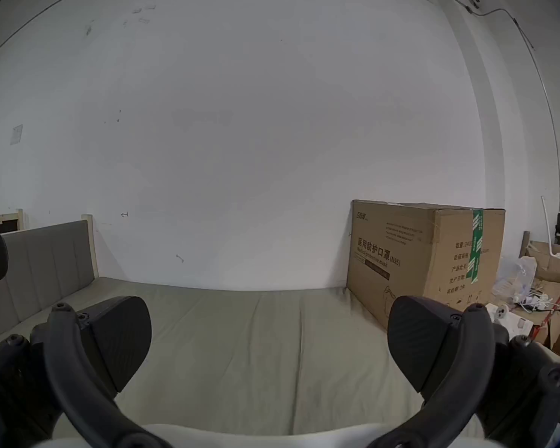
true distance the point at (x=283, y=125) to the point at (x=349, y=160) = 40 cm
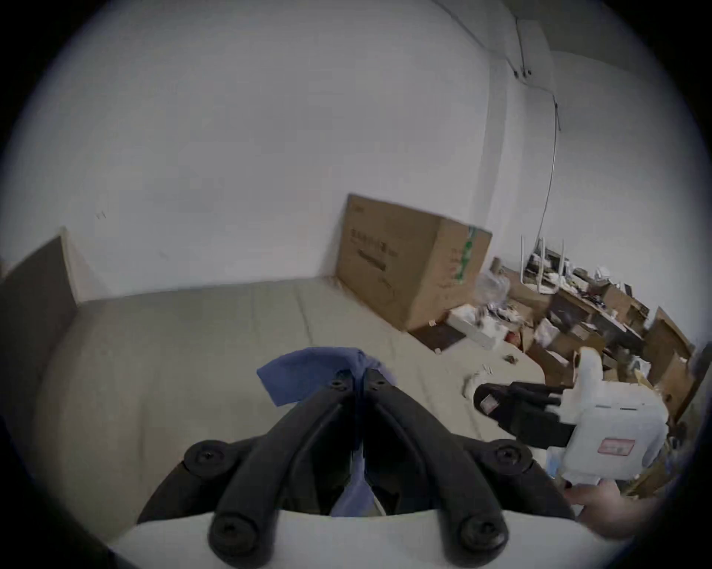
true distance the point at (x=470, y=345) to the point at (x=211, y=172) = 134 cm
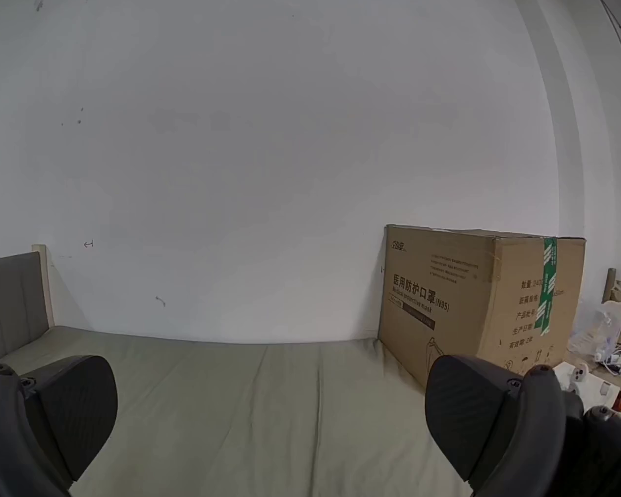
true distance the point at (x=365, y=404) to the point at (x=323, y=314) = 47 cm
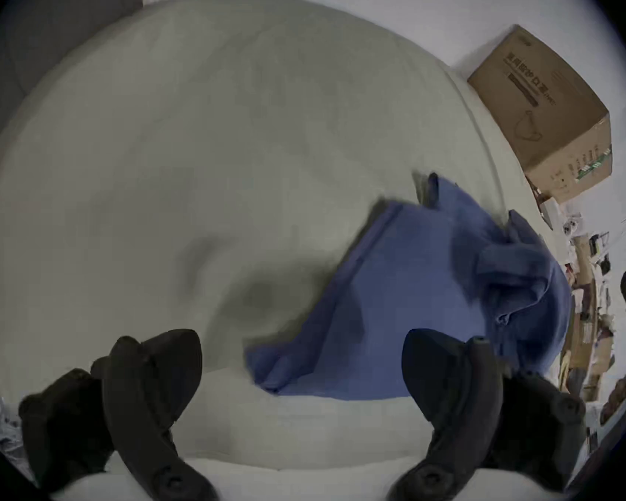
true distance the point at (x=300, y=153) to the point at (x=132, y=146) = 14 cm
